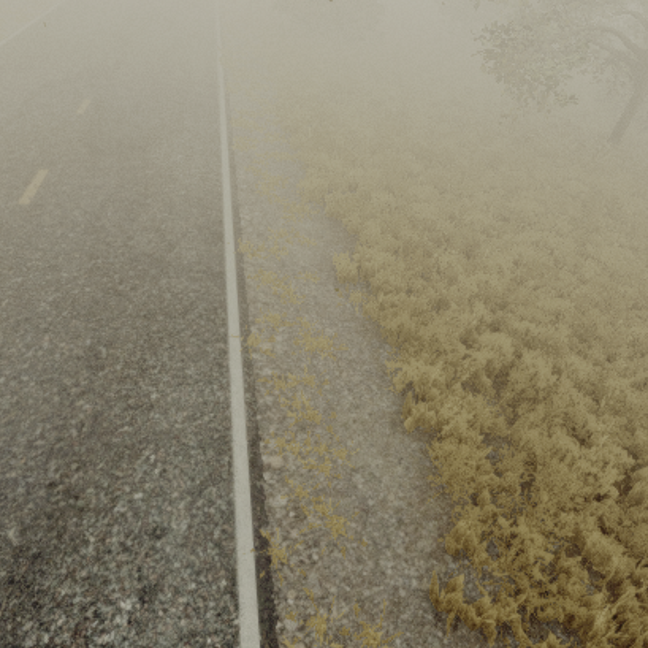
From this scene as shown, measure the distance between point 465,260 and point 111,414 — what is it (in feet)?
22.7

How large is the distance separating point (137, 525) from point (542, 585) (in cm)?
421

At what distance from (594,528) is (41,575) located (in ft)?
18.8

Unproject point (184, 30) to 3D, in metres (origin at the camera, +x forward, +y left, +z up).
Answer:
(22.88, 6.48, 13.79)

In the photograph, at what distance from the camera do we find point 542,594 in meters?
5.50

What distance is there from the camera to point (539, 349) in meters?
8.19

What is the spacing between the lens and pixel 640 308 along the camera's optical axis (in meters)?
10.2

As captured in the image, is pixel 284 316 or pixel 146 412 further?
pixel 284 316

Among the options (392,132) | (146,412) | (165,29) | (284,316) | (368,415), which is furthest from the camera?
(165,29)

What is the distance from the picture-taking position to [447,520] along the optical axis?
244 inches

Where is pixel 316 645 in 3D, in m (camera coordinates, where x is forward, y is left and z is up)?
(5.08, 0.03, -2.86)

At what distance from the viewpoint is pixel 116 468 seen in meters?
6.07

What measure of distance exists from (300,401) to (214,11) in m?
29.1

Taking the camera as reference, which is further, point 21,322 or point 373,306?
point 373,306

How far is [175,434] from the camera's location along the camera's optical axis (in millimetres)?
6487

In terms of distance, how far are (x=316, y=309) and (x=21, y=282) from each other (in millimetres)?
4469

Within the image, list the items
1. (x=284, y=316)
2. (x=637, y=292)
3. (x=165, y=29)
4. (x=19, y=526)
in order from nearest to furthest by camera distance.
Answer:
(x=19, y=526), (x=284, y=316), (x=637, y=292), (x=165, y=29)

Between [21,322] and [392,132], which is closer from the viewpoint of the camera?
[21,322]

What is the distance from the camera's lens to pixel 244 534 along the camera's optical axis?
5.72 metres

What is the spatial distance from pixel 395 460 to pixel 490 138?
13427 mm

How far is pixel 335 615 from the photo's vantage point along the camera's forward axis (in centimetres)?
538

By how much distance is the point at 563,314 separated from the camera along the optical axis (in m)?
9.41

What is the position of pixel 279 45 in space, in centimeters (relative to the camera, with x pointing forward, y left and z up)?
(2355, 214, 1370)
